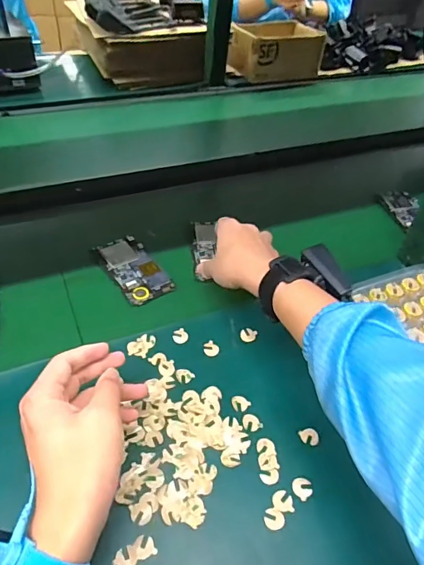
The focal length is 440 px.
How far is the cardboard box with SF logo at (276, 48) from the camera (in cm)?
109.6
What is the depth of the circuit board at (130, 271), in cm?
59.2
